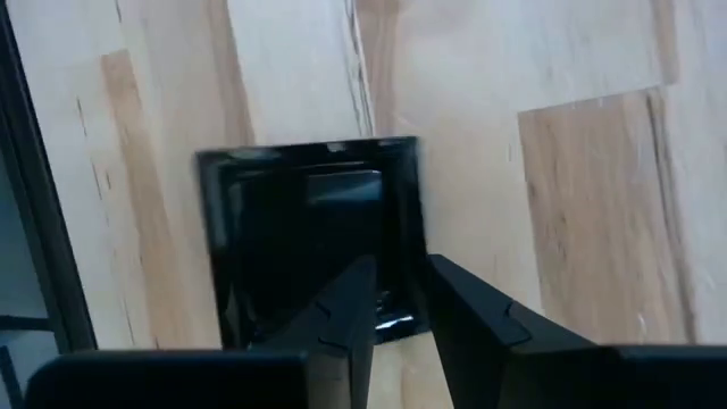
Looking through the camera, the square glossy black plate near column 306, row 232 is about 11.3 cm away.
The depth of point column 498, row 166 is 11.9 cm.
The square glossy black plate near column 306, row 232 lies at a distance from point column 232, row 30 of about 7.9 cm.
By my estimate, point column 275, row 38 is 12.8 cm from the camera.
Looking at point column 532, row 21 and point column 164, row 119, the one further back is point column 164, row 119.
The range from the camera to point column 176, row 99 is 13.9 cm.
